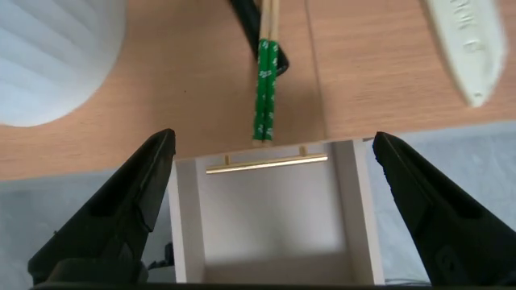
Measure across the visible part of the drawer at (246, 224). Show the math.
Actual size ≈ 36.4 cm
Edge pixels: (172, 232), (373, 211)
Apparent size = √((373 − 172)² + (232 − 211)²) = 202 px
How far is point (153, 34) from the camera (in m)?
0.22
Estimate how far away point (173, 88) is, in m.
0.21
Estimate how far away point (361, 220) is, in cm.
48.1
